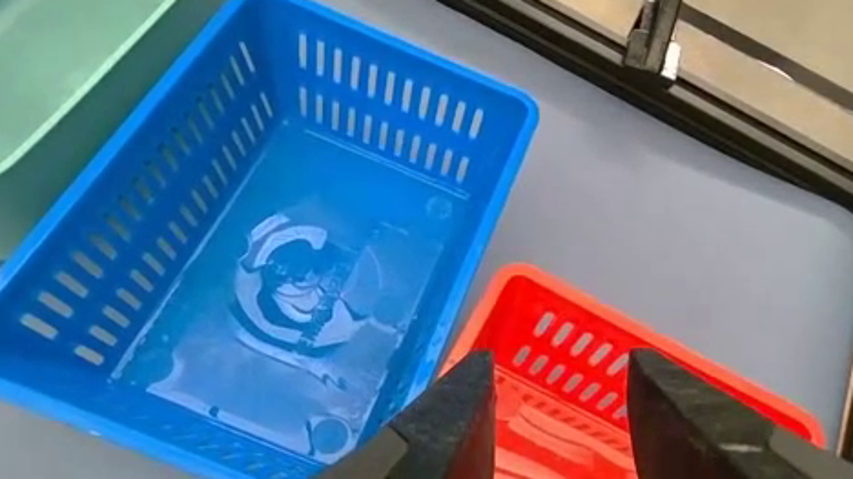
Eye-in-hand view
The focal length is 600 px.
[request] Let's figure out how wide the blue basket is.
[A] 0.11 meters [B] 0.23 meters [C] 0.32 meters [D] 0.16 meters
[reply] [A] 0.11 meters
